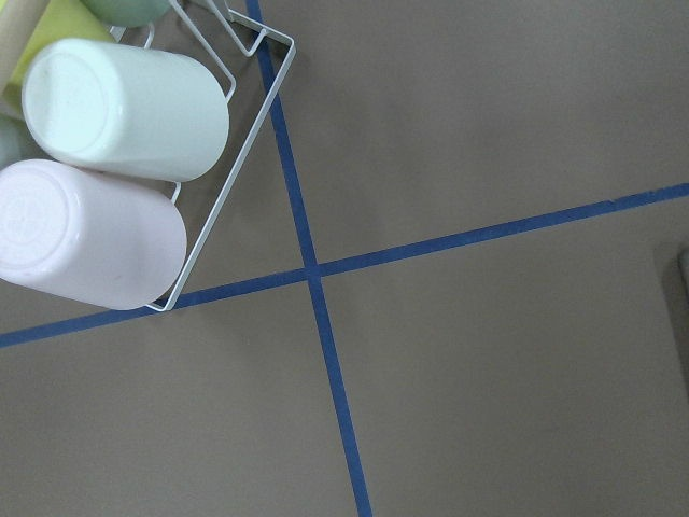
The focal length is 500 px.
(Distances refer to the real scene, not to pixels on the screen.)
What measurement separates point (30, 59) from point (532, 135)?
32.4 cm

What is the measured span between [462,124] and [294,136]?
12.8cm

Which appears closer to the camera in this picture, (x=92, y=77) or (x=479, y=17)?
(x=92, y=77)

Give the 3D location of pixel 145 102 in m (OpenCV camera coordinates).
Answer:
(-0.090, -0.071, 0.226)

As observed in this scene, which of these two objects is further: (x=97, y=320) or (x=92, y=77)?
(x=97, y=320)

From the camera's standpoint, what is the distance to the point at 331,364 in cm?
37.5

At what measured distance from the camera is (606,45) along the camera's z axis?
382 mm

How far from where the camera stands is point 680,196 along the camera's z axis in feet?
1.24

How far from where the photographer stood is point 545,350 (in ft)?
1.23

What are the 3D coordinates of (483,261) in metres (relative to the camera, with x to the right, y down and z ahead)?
(0.105, 0.000, 0.377)

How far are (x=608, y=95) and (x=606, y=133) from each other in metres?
0.03

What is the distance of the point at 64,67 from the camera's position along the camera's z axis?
0.705 ft

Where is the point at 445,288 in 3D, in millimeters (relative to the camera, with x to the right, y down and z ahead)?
(76, 21, 376)

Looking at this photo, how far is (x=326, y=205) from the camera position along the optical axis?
378 mm

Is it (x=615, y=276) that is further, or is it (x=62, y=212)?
(x=615, y=276)

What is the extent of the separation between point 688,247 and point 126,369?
434 mm

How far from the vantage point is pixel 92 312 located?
377 mm

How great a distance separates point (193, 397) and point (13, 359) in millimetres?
140

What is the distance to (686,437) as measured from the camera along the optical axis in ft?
1.22

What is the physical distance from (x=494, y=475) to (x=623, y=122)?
0.932 ft

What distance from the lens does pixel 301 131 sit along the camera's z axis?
0.38 m
